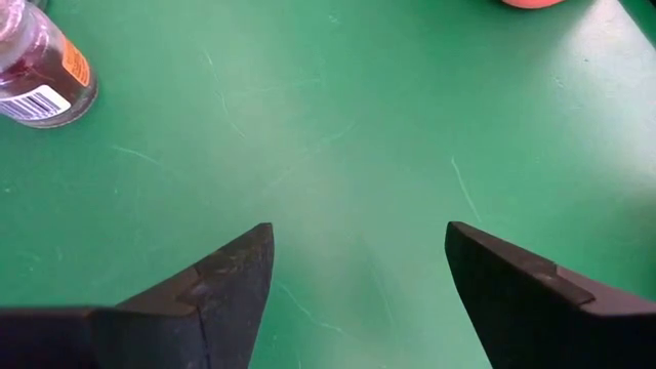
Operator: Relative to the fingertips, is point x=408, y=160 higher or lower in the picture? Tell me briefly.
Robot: Point x=408, y=160 is higher in the picture.
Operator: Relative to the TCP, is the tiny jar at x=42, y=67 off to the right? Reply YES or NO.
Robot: NO.
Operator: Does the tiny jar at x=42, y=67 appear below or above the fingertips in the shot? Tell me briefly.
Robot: In the shot, the tiny jar at x=42, y=67 is above the fingertips.
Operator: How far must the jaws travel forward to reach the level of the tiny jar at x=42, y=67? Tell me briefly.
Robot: 3.8 cm or so.
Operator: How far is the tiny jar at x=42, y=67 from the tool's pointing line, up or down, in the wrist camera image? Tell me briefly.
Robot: A correction of 5.3 cm up.
